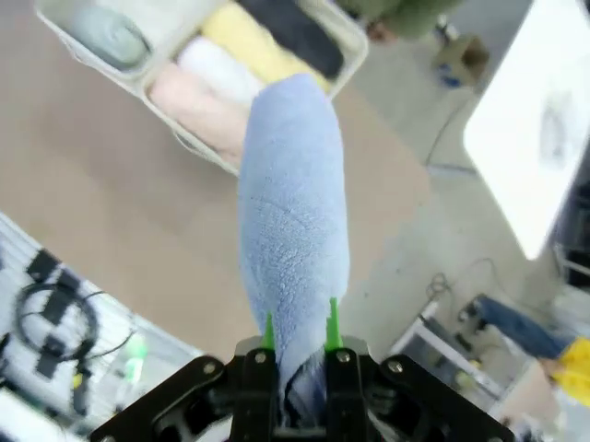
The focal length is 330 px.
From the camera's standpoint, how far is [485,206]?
205.3 centimetres

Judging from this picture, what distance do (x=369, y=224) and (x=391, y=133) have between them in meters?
0.196

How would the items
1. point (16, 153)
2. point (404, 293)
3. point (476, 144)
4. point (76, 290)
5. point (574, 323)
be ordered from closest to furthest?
point (16, 153)
point (76, 290)
point (476, 144)
point (404, 293)
point (574, 323)

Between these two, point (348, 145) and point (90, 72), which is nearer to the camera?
point (90, 72)

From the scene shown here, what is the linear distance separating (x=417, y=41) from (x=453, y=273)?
58.78 inches

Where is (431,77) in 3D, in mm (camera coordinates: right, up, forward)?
(780, 871, 1681)

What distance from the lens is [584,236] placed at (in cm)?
248.9

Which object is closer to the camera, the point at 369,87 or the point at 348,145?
the point at 348,145

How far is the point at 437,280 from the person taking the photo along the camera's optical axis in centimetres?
204.5

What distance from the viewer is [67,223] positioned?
1.631 ft

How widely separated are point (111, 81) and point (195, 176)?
0.228 meters

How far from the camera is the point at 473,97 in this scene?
1804 mm

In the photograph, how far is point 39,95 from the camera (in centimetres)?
42.4

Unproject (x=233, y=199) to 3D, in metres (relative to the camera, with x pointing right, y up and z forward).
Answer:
(-0.110, 0.053, 0.584)

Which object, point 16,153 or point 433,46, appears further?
point 433,46

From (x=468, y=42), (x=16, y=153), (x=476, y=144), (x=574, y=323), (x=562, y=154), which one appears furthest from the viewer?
(x=574, y=323)

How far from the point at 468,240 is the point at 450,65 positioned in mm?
1150

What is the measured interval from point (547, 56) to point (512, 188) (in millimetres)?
514

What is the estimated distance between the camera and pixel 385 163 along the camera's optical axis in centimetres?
66.4

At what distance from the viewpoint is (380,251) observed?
0.711m

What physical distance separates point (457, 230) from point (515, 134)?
1297 mm

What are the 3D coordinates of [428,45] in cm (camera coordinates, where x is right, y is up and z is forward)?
(76.1, 106.0, 162.5)

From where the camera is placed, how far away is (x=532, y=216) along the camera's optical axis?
0.916 meters
